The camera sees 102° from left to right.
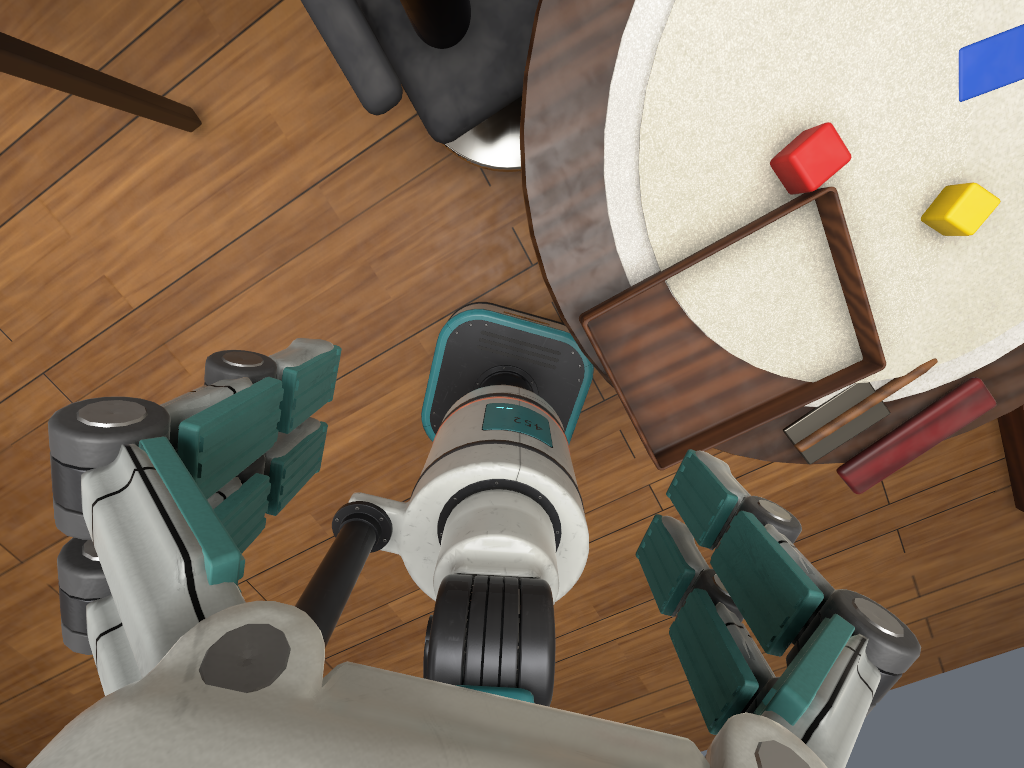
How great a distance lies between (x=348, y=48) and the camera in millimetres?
524

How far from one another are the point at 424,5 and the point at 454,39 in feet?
0.366

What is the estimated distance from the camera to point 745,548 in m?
0.107

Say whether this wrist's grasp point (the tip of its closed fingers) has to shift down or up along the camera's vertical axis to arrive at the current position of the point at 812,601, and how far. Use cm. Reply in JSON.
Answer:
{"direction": "down", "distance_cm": 1.9}

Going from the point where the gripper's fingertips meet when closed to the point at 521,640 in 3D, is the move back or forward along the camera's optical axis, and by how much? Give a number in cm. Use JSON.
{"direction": "forward", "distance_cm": 26.0}

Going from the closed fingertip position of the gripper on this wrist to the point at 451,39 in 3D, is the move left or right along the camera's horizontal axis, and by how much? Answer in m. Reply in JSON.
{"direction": "left", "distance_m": 0.085}

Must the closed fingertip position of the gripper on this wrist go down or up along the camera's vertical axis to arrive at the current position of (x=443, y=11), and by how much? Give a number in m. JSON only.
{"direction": "up", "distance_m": 0.507}

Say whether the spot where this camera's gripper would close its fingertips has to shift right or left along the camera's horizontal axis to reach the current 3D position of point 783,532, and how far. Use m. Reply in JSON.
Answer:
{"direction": "right", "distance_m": 0.075}

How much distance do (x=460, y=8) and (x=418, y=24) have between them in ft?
0.201

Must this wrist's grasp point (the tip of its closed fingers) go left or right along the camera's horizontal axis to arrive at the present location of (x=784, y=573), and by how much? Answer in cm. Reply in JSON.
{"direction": "right", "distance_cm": 6.5}

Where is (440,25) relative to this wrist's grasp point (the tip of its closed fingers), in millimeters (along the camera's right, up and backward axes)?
(-94, 514, -421)

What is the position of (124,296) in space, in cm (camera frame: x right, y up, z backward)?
(-125.5, 28.3, -135.0)

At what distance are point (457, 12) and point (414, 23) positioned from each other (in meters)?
0.065

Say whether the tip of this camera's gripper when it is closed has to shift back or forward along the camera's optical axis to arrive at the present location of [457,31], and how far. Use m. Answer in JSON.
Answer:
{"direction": "forward", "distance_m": 0.455}

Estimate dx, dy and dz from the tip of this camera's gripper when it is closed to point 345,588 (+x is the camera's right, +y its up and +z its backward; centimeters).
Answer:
(-19.9, -22.2, -36.0)

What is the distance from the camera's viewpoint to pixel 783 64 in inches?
18.17

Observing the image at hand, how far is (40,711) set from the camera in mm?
2023

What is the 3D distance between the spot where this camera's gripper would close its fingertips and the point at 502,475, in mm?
457

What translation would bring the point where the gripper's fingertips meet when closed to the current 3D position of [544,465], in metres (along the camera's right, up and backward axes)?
(0.052, -0.096, -0.478)

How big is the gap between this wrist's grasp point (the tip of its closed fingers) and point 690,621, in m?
0.074
